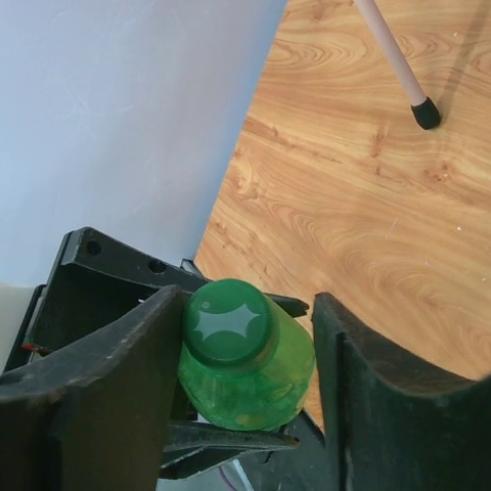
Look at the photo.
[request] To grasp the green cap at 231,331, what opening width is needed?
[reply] Around 2.8 cm
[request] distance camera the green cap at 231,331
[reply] Around 13.6 cm
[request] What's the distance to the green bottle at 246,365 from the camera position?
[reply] Around 13.6 cm
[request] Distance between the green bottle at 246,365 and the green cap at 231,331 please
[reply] Around 1.1 cm
